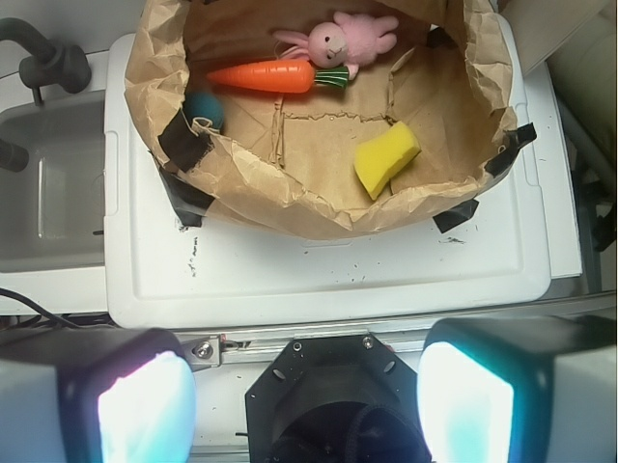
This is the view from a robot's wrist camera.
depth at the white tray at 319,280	28.3cm.
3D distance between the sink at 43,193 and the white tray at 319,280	29.3cm.
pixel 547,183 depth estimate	29.3cm.
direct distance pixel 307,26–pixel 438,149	16.9cm.
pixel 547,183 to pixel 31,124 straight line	53.1cm.
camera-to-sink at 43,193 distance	31.1cm.
